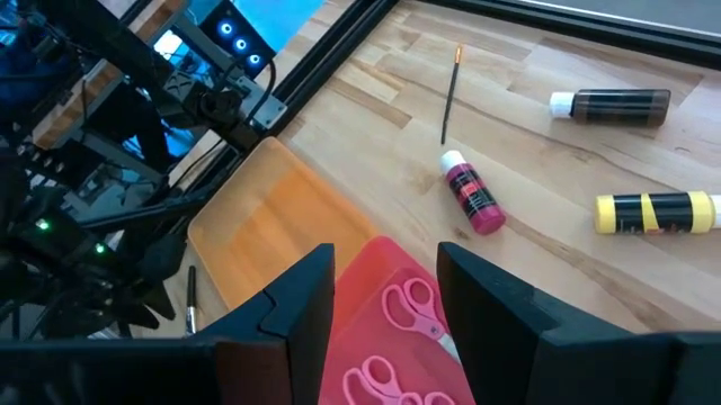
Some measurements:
side-to-side offset of the pink paint bottle @ <487, 217> from fingertips
(in cm) Digits only. Use signs: + is left.
=> -11.5
How far must the end effector move forward until its tips are level with the pink paint bottle @ <487, 217>, in cm? Digits only.
=> 23.7
Identify whether the yellow bottle @ <674, 212> is left or right of the gripper in the image.
=> right
how far do I still have to push forward to be even with the yellow bottle @ <674, 212>
(in cm) Digits only.
=> 17.4
